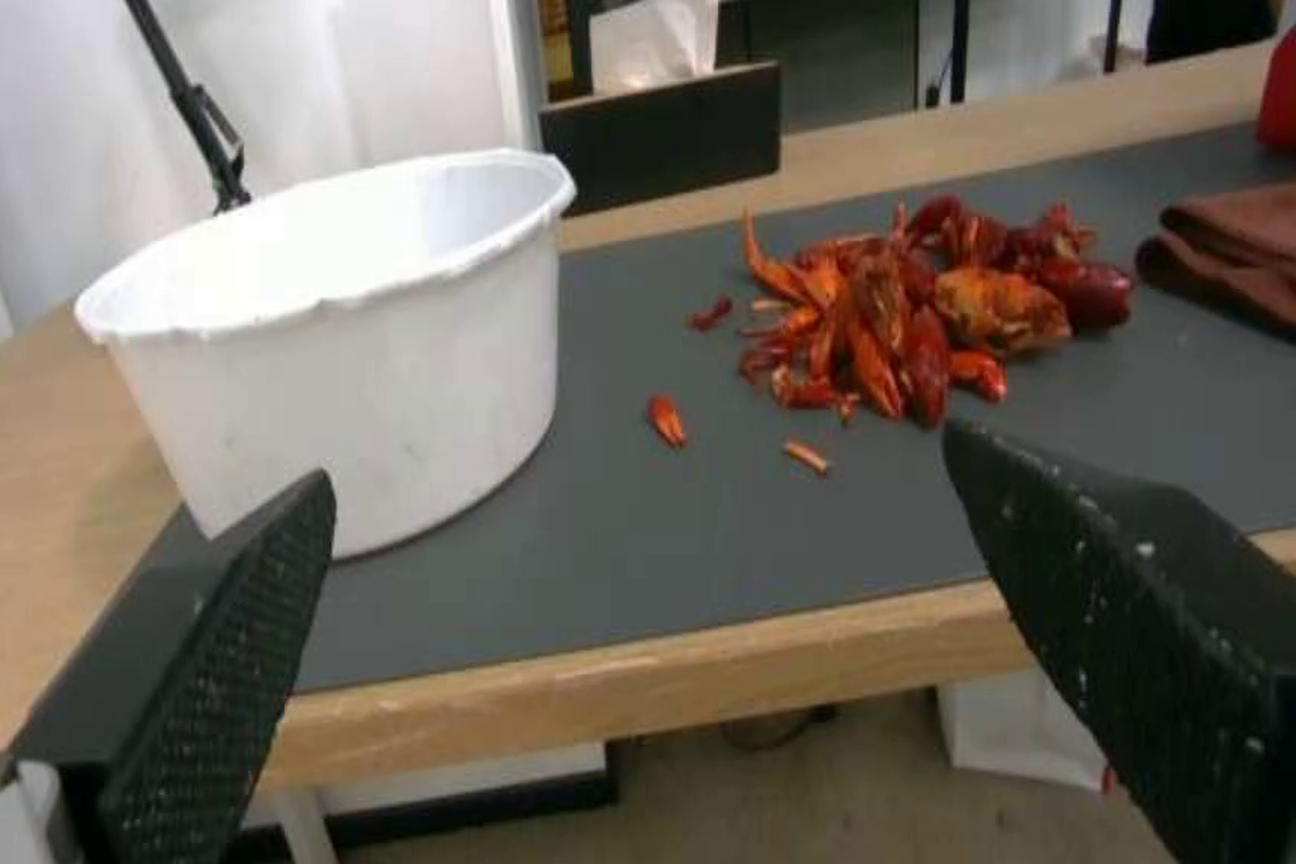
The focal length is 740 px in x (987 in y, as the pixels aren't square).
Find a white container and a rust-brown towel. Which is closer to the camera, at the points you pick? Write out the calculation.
White container: pixel (355, 327), depth ≈ 28.9 cm
Rust-brown towel: pixel (1222, 249), depth ≈ 39.0 cm
Depths: 28.9 < 39.0
Closer: white container
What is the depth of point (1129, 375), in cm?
33.6
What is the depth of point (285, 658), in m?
0.09
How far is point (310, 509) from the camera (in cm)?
10.1
